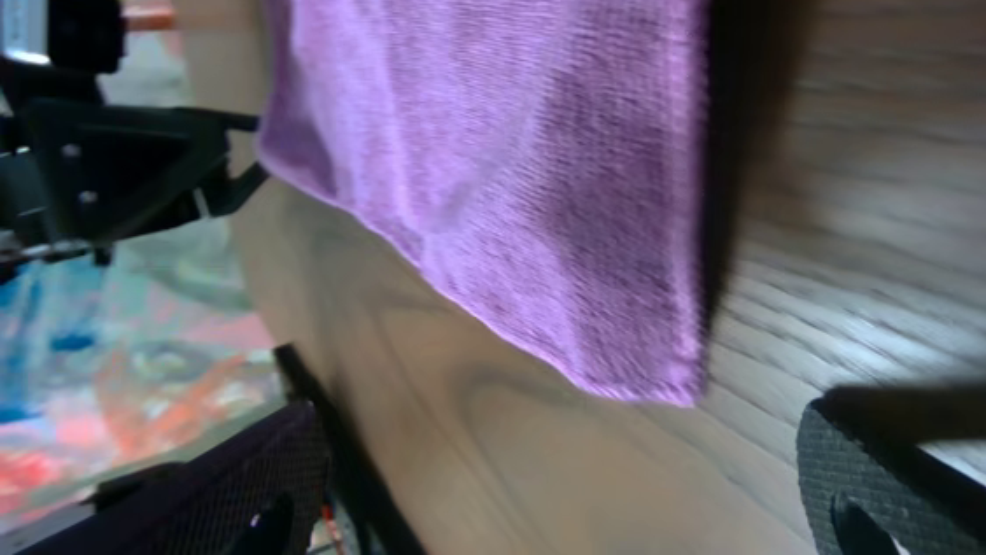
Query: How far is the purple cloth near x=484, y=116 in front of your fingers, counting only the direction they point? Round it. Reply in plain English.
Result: The forward offset of the purple cloth near x=484, y=116 from the gripper's fingertips along the gripper's axis is 7 cm.
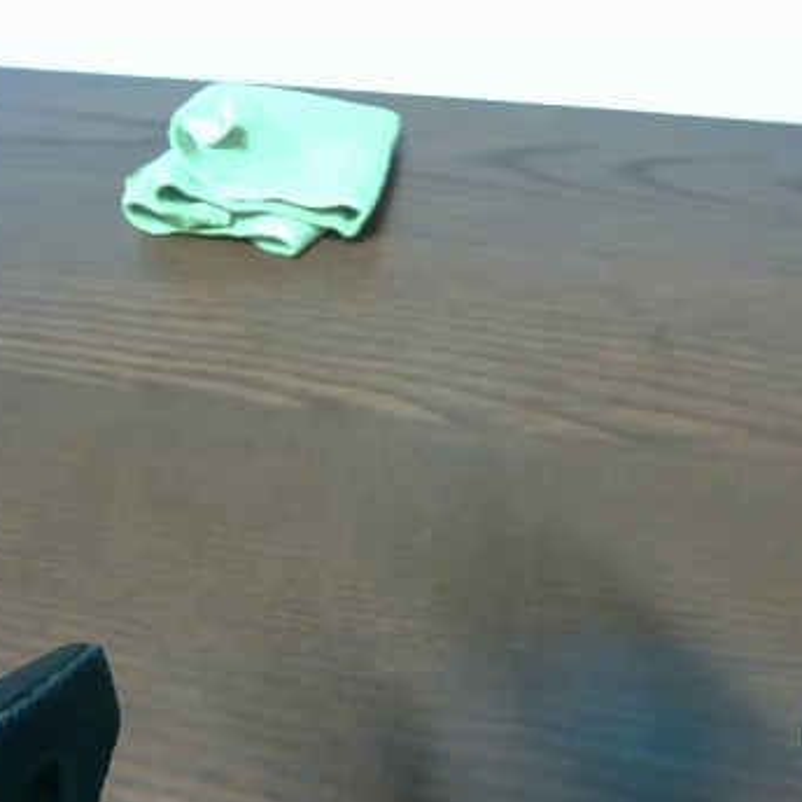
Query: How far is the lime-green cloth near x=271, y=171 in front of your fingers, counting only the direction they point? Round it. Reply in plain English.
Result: The forward offset of the lime-green cloth near x=271, y=171 from the gripper's fingertips along the gripper's axis is 37 cm.
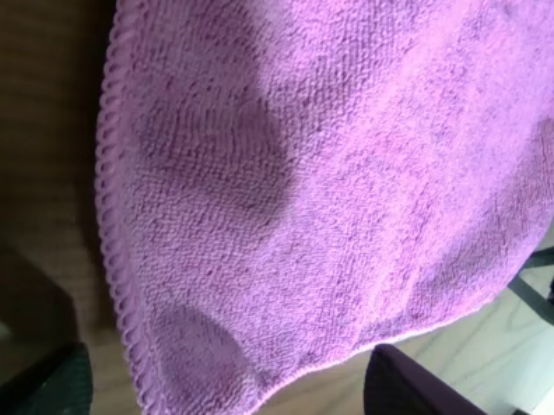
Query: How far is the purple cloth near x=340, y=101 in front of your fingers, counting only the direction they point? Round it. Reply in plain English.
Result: The forward offset of the purple cloth near x=340, y=101 from the gripper's fingertips along the gripper's axis is 6 cm.
